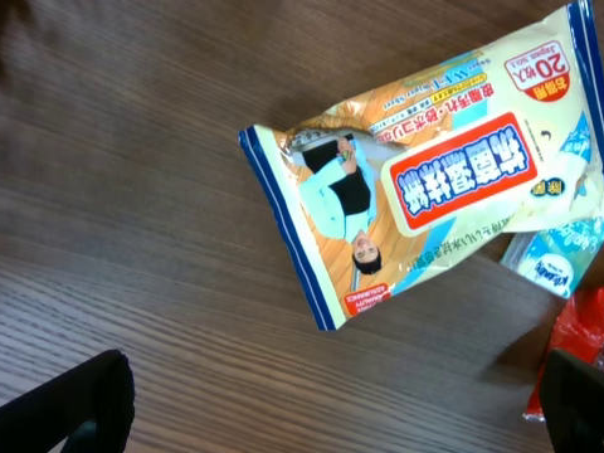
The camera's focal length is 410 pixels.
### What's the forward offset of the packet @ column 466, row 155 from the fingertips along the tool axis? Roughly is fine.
That'd be 17 cm.

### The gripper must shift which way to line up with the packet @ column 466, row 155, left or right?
From what I can see, right.

